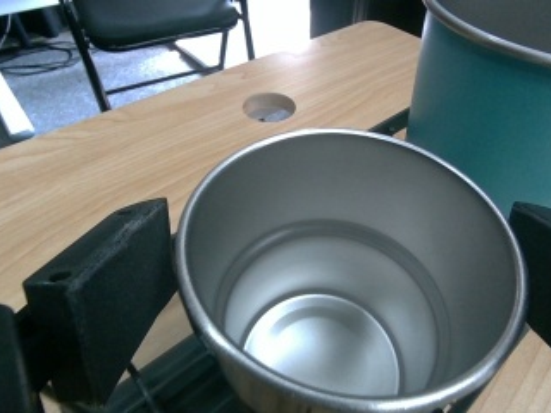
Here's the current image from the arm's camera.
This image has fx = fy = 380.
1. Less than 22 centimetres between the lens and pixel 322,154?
Yes.
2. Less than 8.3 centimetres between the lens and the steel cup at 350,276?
No.
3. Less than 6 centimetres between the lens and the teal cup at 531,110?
No.
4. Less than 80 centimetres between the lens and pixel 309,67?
Yes.
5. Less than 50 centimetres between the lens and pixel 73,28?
No.
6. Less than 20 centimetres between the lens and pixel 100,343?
Yes.
